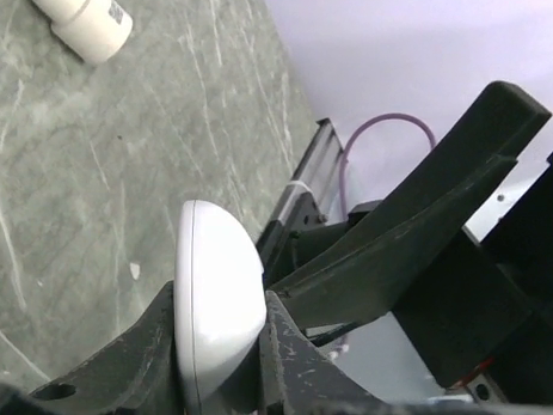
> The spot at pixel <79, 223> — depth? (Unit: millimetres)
276
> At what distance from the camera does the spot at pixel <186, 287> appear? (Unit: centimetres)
10.1
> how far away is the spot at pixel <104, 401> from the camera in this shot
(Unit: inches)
2.8
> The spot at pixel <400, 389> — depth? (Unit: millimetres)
547
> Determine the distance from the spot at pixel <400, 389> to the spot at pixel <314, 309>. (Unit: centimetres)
41.4
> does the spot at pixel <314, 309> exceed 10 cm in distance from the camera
Yes.
